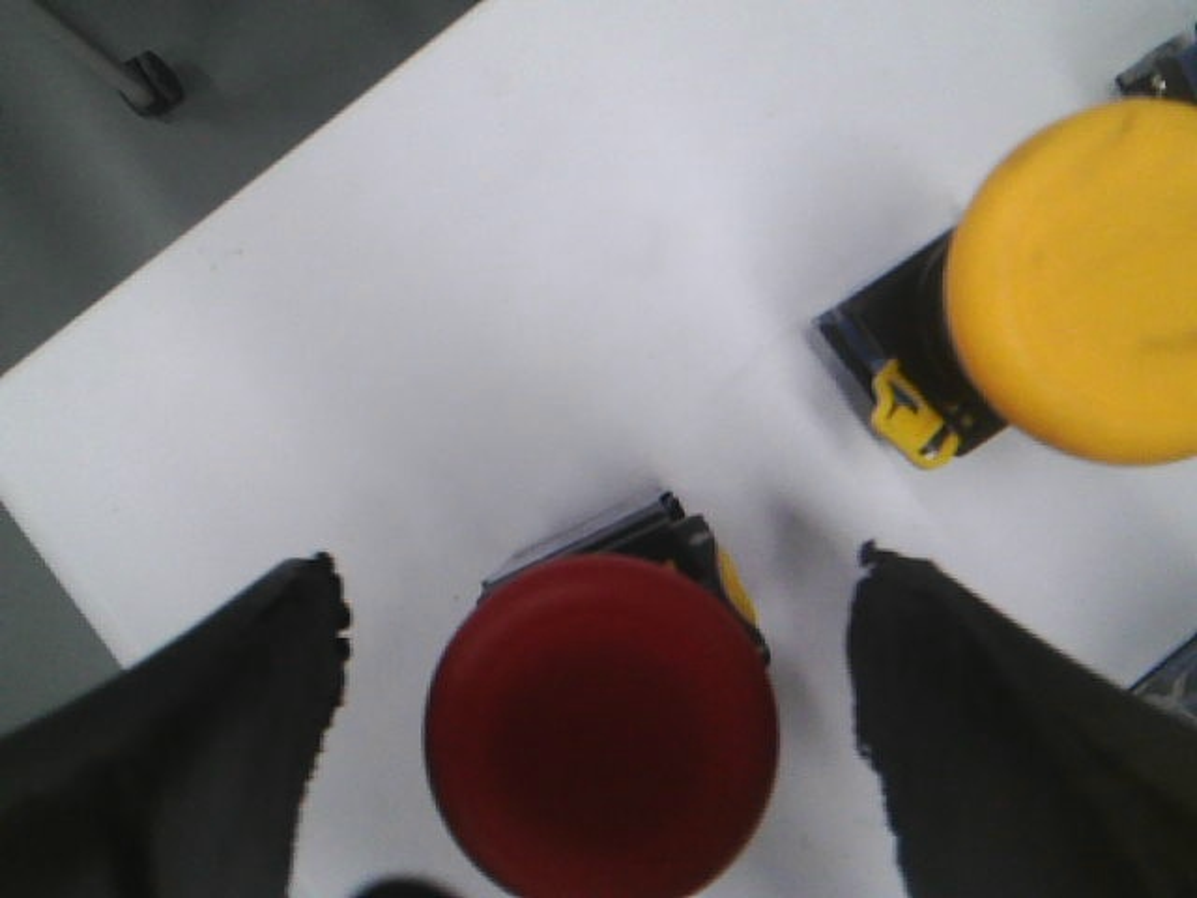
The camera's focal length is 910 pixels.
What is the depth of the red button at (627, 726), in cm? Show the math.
Real span ≈ 3.8 cm
Opposite edges: (425, 726), (777, 726)
Span in pixels = 777 - 425 = 352 px
Depth = focal length * real span / span in pixels = 910 * 3.8 / 352 = 9.8 cm
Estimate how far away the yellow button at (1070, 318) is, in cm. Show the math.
Real span ≈ 3.5 cm
Opposite edges: (1070, 118), (1070, 451)
Span in pixels = 451 - 118 = 333 px
Depth = focal length * real span / span in pixels = 910 * 3.5 / 333 = 9.6 cm
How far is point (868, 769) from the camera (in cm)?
17.0
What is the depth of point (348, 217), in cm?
17.3
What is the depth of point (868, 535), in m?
0.17
